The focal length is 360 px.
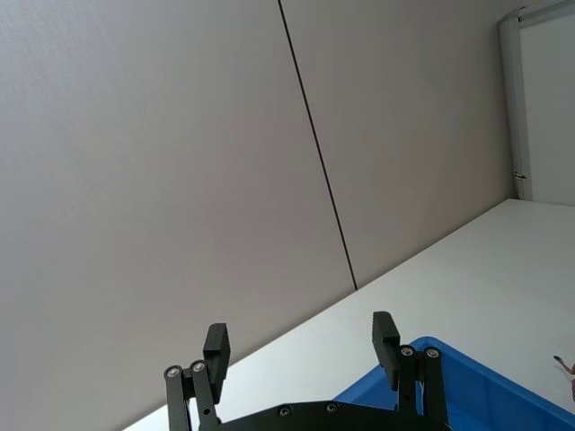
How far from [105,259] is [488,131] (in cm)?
70.7

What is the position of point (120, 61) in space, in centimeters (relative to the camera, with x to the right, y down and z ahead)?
(-19.1, -16.9, 39.9)

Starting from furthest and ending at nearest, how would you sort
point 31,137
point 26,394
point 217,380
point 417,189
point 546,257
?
point 417,189
point 546,257
point 26,394
point 31,137
point 217,380

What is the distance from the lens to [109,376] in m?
0.44

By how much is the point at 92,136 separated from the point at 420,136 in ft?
1.68

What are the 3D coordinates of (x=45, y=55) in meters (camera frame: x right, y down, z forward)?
(-0.254, -0.162, 0.365)

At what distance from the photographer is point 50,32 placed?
36.5 centimetres

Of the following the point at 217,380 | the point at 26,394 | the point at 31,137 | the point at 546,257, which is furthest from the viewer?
the point at 546,257

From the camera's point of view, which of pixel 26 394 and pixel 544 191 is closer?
pixel 26 394

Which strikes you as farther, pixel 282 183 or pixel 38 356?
pixel 282 183

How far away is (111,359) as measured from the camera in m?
0.44

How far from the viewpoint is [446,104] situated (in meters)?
0.64

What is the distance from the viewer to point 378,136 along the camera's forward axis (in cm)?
58.3

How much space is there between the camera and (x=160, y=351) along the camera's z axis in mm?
466

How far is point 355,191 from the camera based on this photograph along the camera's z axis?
578mm

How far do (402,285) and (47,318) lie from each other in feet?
1.62

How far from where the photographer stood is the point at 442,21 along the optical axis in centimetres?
60.3

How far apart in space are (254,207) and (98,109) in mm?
226

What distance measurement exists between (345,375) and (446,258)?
0.30 meters

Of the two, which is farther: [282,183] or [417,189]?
[417,189]

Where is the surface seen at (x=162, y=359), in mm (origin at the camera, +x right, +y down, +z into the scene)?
(-169, 199, 468)

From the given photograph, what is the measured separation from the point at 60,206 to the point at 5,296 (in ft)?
0.36

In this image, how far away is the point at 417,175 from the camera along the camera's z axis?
634mm
